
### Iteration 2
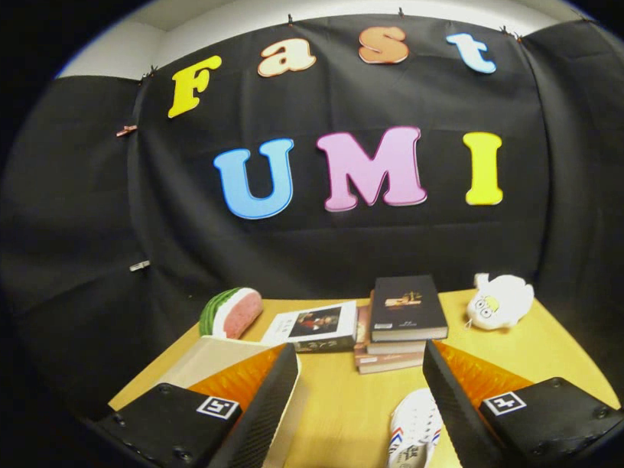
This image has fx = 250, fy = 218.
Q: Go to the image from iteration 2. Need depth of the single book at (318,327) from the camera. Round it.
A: 62 cm

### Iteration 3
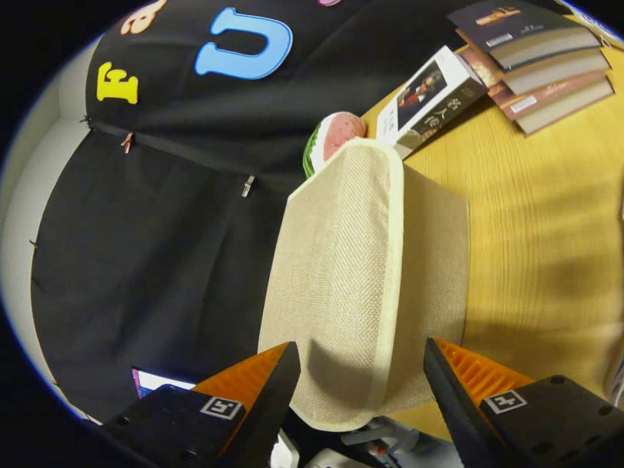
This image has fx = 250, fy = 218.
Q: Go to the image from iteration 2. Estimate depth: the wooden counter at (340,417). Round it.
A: 36 cm
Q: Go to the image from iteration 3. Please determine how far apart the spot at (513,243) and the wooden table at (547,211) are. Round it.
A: 6 cm
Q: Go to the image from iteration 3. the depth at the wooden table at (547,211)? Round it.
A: 18 cm
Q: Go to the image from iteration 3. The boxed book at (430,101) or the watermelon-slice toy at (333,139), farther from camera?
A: the watermelon-slice toy
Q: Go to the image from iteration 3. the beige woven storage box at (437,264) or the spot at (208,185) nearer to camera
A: the beige woven storage box at (437,264)
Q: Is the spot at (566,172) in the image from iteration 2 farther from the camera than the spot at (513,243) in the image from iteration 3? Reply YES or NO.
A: YES
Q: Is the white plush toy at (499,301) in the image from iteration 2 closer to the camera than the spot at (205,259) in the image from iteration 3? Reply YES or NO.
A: YES
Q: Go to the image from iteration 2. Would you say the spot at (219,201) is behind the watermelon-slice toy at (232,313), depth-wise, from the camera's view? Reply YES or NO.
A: YES
